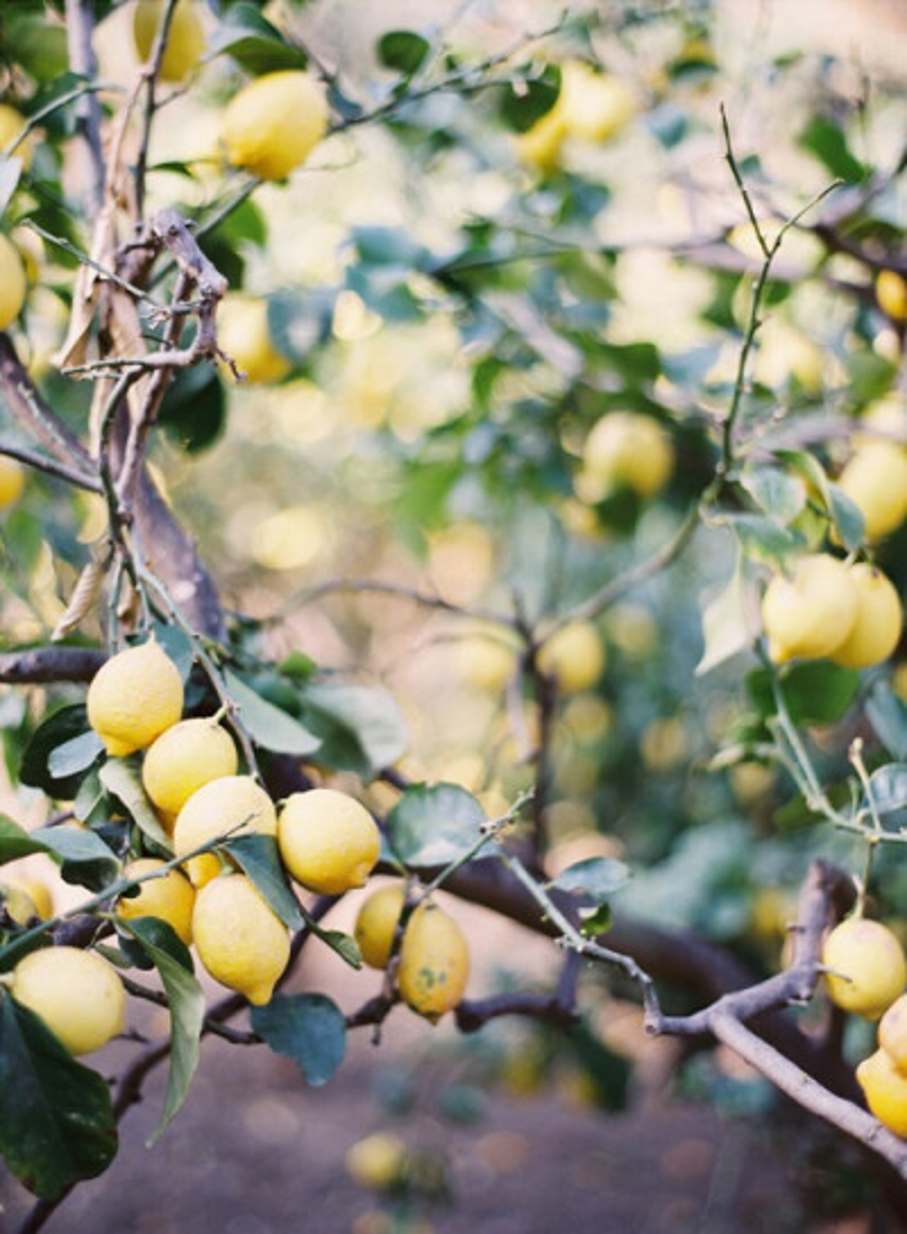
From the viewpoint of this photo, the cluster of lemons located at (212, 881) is 44.4 inches away.
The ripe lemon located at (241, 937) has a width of 2.1 inches.
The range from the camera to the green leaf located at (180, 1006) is 42.0 inches.
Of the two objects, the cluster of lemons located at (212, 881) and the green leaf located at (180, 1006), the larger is the cluster of lemons.
